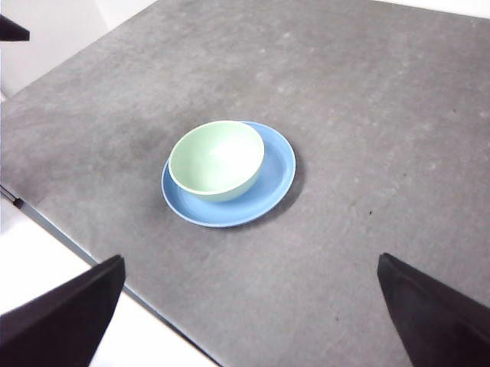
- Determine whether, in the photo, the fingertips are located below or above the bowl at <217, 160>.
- Below.
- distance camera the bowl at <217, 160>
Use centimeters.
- About 53.7 centimetres.
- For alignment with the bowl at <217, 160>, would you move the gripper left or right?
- left
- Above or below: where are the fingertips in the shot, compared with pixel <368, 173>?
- Below.
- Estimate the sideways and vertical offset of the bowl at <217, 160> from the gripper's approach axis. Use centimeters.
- Left 5.3 centimetres, then down 9.0 centimetres.
